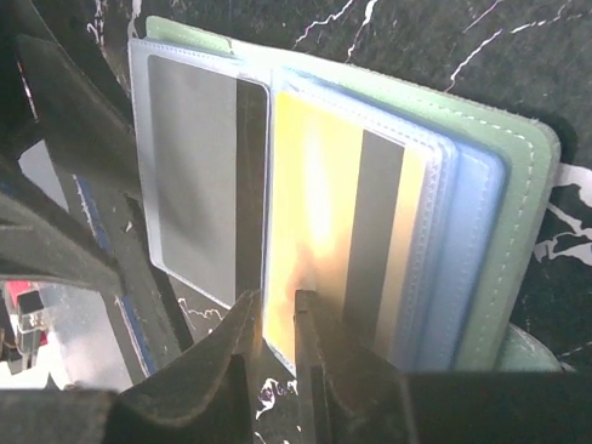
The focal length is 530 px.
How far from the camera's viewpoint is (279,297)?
0.17 metres

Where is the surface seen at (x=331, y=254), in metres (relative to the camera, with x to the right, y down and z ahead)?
(0.009, 0.008, 0.137)

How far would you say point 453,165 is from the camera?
0.326 ft

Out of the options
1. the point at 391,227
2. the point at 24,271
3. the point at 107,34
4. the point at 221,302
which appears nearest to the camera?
the point at 391,227

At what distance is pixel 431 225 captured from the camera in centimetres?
10.6

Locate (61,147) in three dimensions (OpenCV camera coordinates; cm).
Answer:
(-9.7, -3.1, 21.5)

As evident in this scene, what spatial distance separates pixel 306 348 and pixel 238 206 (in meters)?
0.08

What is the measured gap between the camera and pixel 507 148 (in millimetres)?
96

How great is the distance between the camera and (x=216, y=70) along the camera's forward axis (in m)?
0.16

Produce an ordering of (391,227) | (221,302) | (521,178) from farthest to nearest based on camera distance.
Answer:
1. (221,302)
2. (391,227)
3. (521,178)

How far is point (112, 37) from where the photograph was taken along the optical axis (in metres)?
0.26

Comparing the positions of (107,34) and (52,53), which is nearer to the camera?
(52,53)

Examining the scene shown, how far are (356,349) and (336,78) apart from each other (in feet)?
0.23

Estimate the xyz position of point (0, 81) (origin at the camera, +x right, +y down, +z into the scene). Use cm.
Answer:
(-11.2, -5.3, 19.8)

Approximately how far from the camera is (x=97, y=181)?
220mm

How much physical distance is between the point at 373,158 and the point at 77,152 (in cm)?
14.5

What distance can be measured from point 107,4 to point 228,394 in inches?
9.25

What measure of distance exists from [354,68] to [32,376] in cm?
115.4

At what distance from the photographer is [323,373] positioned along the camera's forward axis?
0.278ft

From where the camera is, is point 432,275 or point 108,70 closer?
point 432,275

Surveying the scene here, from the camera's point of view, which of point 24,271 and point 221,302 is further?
point 221,302

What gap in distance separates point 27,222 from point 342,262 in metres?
0.10

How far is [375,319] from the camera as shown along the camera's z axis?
12.6cm
